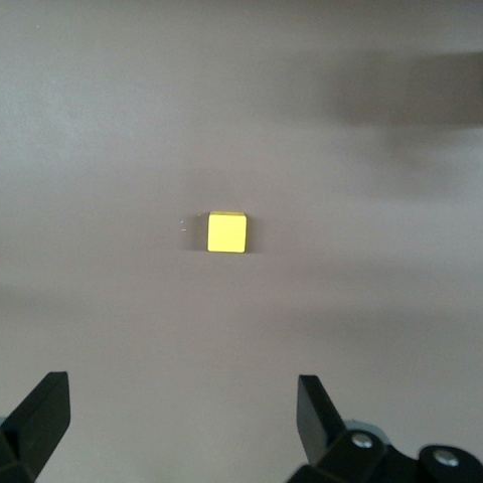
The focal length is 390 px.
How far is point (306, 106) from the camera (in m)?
0.54
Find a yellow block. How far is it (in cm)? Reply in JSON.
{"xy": [226, 225], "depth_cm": 51.8}
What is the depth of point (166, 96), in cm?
54.0
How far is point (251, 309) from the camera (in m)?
0.59
